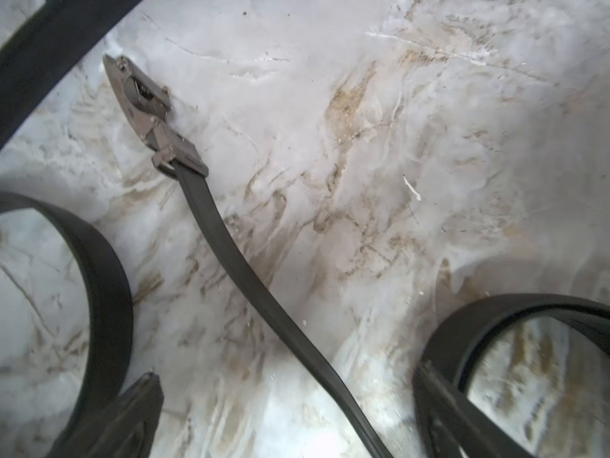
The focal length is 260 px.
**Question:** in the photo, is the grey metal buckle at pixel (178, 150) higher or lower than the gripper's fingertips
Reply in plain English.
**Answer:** In the photo, the grey metal buckle at pixel (178, 150) appears higher than the gripper's fingertips.

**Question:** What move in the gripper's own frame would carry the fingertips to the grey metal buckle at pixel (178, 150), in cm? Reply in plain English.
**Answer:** Should be 5.9 cm left, 6.3 cm up and 9.4 cm forward.

